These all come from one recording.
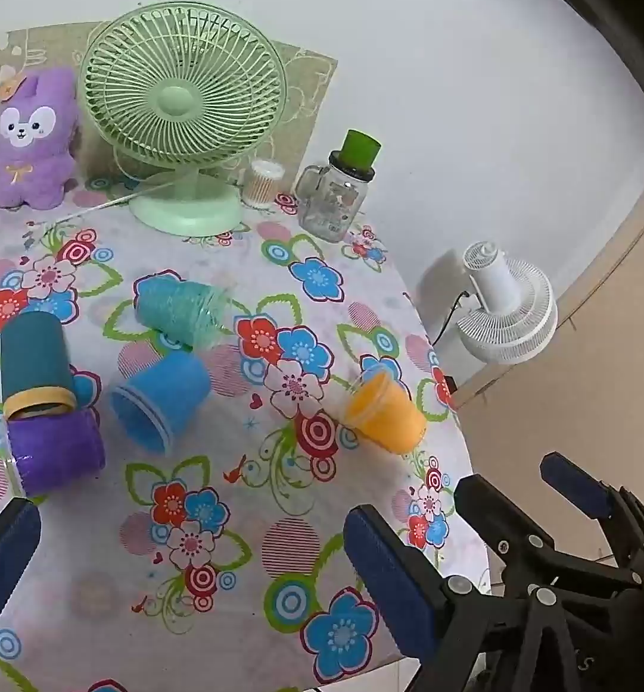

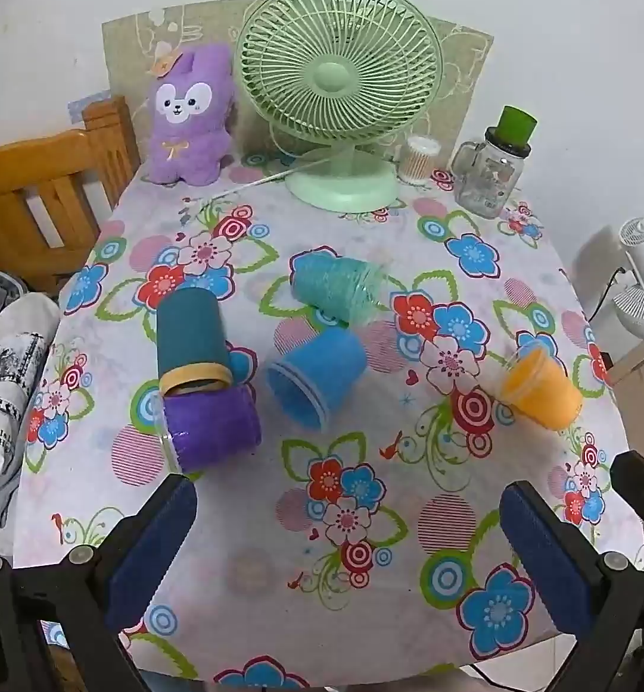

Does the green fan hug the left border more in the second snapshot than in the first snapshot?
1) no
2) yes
1) no

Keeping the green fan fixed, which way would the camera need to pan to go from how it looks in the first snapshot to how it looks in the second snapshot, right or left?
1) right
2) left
2) left

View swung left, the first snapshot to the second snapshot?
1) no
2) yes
2) yes

